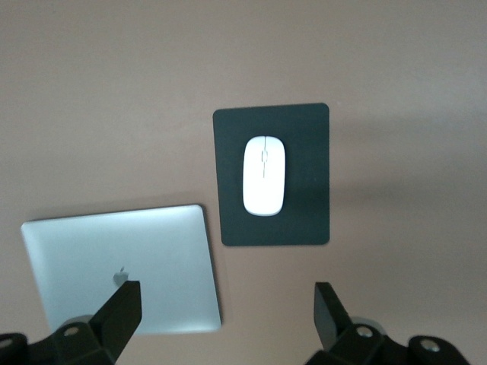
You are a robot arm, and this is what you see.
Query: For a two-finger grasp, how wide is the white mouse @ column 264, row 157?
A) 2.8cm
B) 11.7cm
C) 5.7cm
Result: C) 5.7cm
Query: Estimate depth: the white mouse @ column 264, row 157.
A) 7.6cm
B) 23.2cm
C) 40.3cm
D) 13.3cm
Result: C) 40.3cm
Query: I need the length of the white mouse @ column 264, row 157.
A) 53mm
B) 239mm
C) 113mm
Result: C) 113mm
